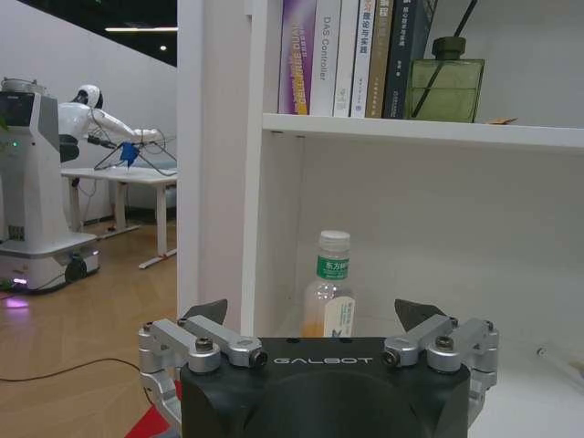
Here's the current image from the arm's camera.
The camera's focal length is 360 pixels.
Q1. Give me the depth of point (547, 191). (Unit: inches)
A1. 22.6 inches.

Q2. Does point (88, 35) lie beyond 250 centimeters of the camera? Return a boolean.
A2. True

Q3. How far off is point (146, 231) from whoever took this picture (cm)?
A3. 405.5 centimeters.

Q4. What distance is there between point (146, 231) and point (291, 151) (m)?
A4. 3.864 meters.

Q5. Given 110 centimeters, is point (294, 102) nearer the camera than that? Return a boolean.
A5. True

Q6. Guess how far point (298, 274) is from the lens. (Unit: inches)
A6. 27.7 inches.

